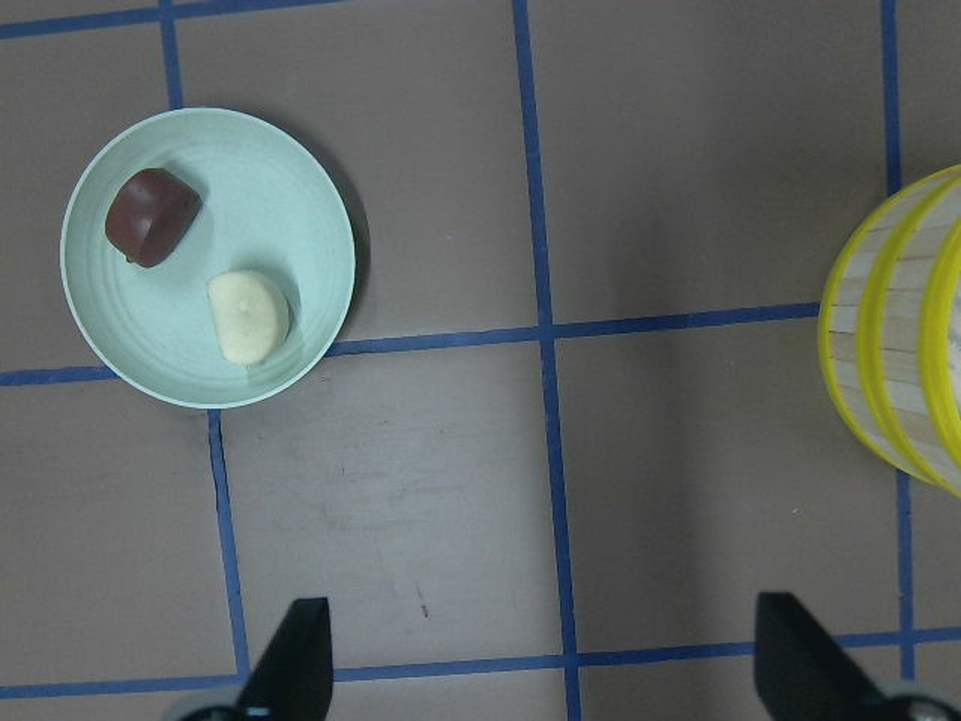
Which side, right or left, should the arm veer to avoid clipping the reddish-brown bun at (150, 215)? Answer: Right
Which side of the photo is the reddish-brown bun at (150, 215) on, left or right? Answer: Left
